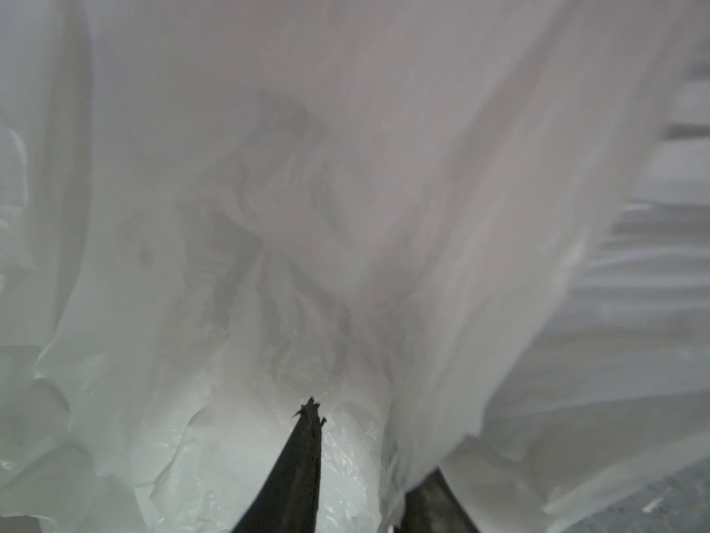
(1) Which is more close to camera, point x=313, y=474 or point x=397, y=428? Reply in plain English.
Solution: Point x=313, y=474 is nearer the lens.
(2) point x=329, y=470 or point x=404, y=487 nearer to camera
Reply in plain English.
Solution: Closer: point x=404, y=487
(3) How far does point x=313, y=474 sit from point x=329, y=470? Answer in meters. Reply in plain English.
Solution: My estimate is 0.081 m.
(4) I want to know how far point x=699, y=480 is from the camera. Answer in meters. Reply in plain English.
Solution: It's 0.096 m away.
(5) Point x=423, y=508 closer than 0.1 m to the lens? Yes or no?
Solution: Yes
